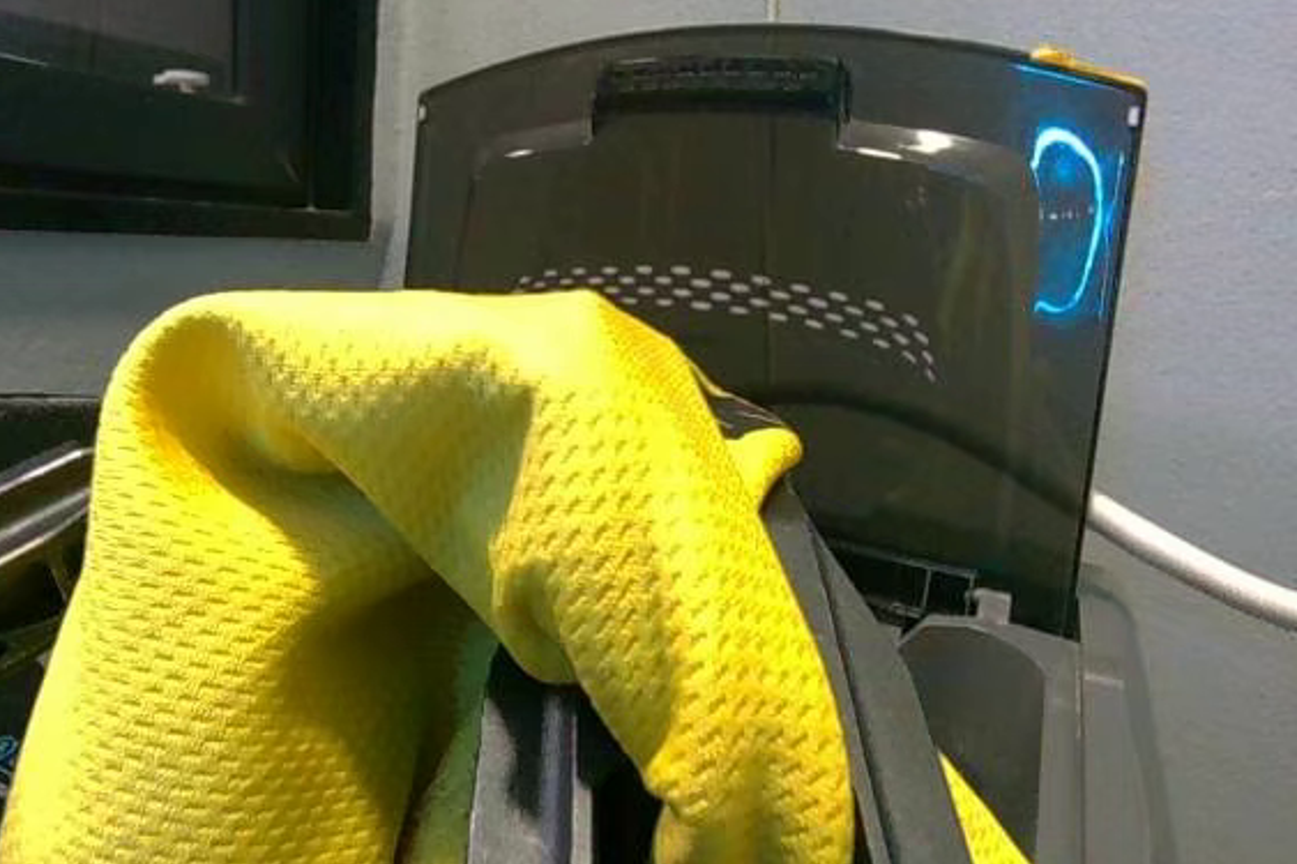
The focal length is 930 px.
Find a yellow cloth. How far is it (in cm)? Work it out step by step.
Location: (353, 487)
Opposite edges: (74, 595), (791, 595)
Span in the image = 791 - 74 = 717 px
Real span ≈ 5.4 cm
Distance from the camera = focal length × real span / span in the image = 930 × 5.4 / 717 = 7.0 cm
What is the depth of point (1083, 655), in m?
0.423
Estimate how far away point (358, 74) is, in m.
0.789
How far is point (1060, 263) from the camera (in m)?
0.455
